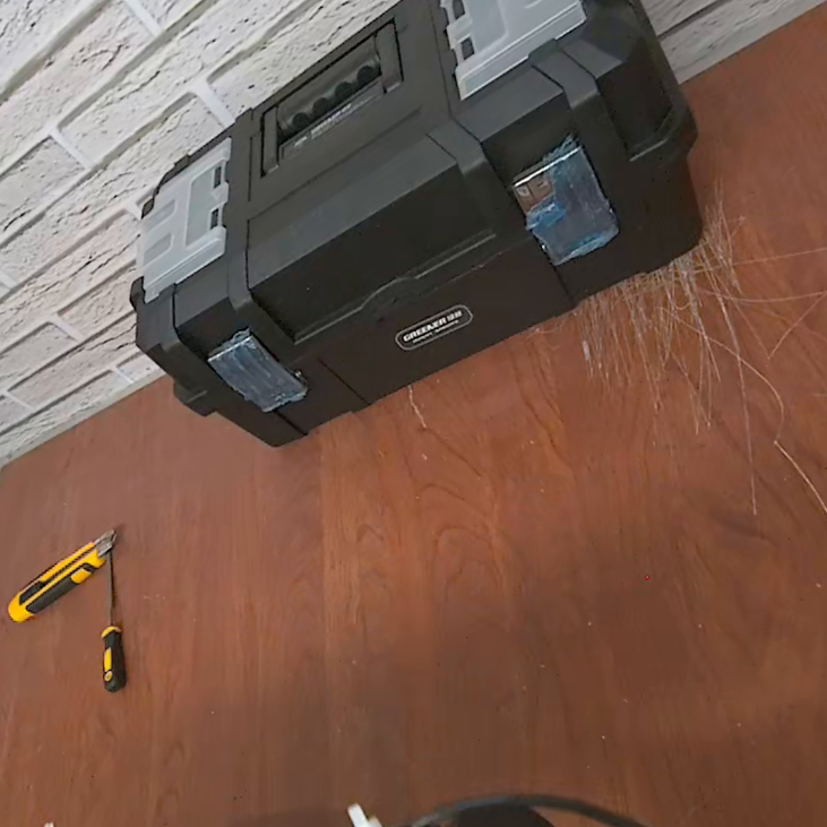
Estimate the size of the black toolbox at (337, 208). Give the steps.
True size: about 39.0 cm
Opposite edges: (131, 307), (665, 53)
Apparent size = sqrt((665 - 131)^2 + (307 - 53)^2) = 591 px
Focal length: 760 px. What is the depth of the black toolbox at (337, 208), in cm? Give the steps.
Distance = focal length * true size / apparent size = 760 * 39.0 / 591 = 50.2 cm
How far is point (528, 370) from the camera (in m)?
0.577
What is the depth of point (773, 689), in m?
0.403
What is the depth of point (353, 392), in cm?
61.7
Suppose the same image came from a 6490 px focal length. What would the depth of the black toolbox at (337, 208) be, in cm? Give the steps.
Distance = focal length * true size / apparent size = 6490 * 39.0 / 591 = 428.3 cm
